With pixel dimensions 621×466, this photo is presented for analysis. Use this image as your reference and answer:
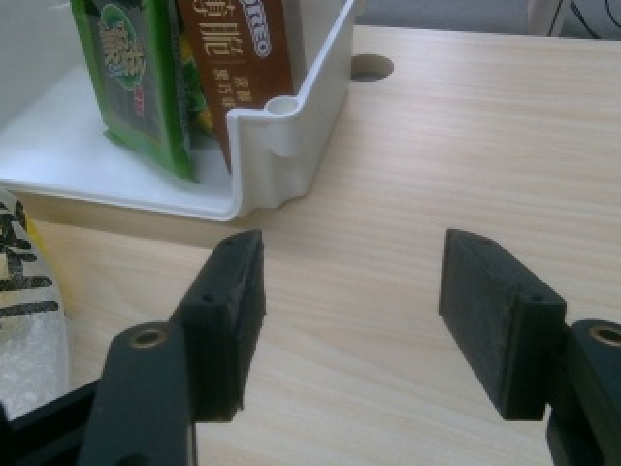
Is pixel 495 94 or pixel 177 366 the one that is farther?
pixel 495 94

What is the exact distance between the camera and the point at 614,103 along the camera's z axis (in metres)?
0.32

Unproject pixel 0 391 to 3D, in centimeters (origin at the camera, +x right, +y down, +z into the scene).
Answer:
(-11.9, 6.1, 16.2)

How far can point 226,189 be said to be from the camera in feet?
0.95

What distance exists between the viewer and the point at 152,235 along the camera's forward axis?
26.8 cm

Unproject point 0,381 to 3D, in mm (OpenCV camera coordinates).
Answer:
(-120, 58, 163)

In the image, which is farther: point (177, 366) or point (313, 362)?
point (313, 362)

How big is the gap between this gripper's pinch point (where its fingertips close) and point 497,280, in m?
0.04

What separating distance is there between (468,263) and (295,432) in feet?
0.44

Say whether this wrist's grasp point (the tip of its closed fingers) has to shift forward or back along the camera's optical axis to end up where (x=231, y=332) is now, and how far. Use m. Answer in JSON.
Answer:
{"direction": "back", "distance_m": 0.039}

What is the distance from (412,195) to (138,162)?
201 millimetres

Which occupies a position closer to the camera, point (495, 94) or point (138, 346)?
point (138, 346)

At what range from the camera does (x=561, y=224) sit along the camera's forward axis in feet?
0.81

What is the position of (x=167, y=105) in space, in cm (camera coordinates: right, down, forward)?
(-8.6, -7.7, 25.6)

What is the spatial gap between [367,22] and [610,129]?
180.8 centimetres

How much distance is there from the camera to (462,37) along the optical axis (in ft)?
1.31

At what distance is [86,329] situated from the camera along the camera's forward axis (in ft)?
0.75

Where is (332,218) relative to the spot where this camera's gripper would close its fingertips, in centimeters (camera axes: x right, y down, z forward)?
(0.4, -1.6, 15.2)

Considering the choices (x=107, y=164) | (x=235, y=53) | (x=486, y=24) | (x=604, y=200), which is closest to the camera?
(x=235, y=53)

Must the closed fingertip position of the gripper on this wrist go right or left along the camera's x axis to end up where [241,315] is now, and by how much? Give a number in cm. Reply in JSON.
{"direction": "left", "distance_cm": 2.3}

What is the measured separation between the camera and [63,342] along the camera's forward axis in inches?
7.27

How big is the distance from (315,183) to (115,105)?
15.6 cm

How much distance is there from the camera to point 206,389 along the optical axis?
0.245ft

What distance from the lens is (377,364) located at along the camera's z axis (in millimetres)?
201

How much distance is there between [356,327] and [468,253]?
0.14m

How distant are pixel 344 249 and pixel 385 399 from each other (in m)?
0.09

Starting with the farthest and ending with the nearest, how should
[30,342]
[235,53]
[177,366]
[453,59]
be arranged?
[453,59] > [235,53] > [30,342] > [177,366]
